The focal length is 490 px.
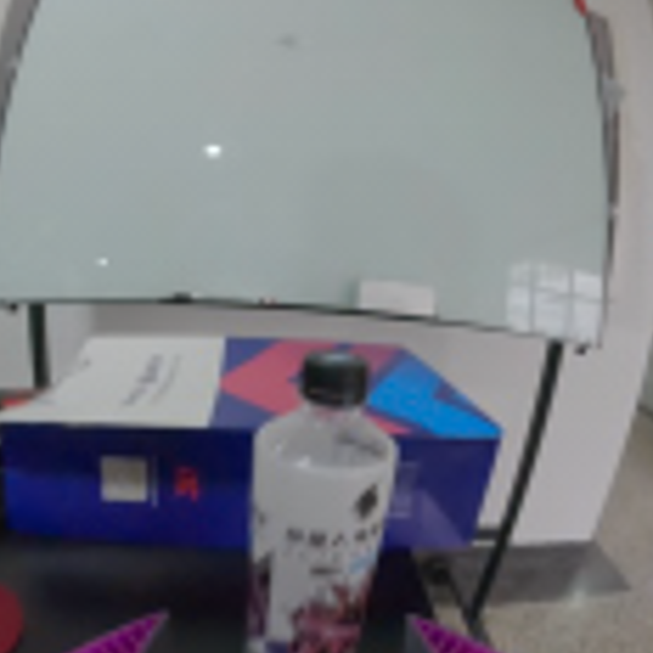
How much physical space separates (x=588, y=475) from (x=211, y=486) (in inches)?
62.23

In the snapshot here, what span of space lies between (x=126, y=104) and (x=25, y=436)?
0.688m

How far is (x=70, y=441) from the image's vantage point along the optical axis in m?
0.337

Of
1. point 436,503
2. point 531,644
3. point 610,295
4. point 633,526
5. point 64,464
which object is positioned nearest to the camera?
point 64,464

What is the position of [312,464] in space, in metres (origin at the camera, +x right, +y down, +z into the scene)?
(-0.006, 0.059, 0.206)

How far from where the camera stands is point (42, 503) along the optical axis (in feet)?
1.096

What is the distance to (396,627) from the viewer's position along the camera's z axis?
0.947ft

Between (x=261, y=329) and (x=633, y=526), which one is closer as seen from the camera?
(x=261, y=329)

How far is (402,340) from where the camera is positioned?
1.318 meters

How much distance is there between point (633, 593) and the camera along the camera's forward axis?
141.7 cm

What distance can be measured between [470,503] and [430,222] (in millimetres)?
582

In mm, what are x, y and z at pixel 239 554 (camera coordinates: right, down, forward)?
(-68, 177, 354)

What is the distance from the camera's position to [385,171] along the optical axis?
2.767 ft

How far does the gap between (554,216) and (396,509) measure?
2.440 feet

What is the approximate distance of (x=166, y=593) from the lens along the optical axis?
0.295m

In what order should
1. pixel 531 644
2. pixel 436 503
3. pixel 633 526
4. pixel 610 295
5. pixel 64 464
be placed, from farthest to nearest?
pixel 633 526
pixel 610 295
pixel 531 644
pixel 436 503
pixel 64 464

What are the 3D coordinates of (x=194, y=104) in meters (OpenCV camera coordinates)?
(-0.221, -0.412, 0.798)

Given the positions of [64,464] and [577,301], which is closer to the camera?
[64,464]

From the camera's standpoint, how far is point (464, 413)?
418mm

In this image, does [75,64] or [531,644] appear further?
[531,644]

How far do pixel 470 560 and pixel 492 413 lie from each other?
572 millimetres

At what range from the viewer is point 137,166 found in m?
0.798

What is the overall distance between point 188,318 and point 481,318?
29.01 inches
